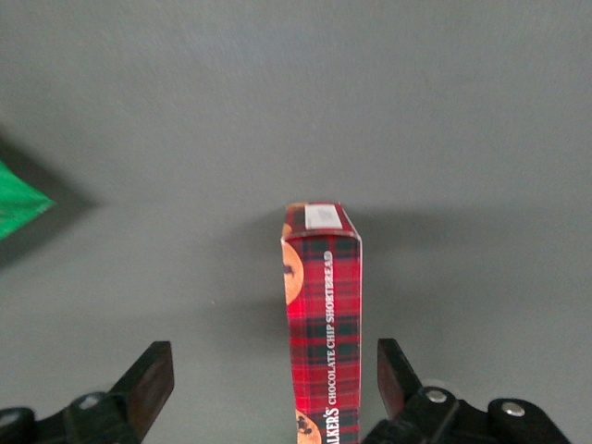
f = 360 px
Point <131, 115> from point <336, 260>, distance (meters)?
0.167

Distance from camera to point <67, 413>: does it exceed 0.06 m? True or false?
True

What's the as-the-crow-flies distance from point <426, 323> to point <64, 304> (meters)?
0.283

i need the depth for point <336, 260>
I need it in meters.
0.177

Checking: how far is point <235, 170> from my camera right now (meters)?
0.248

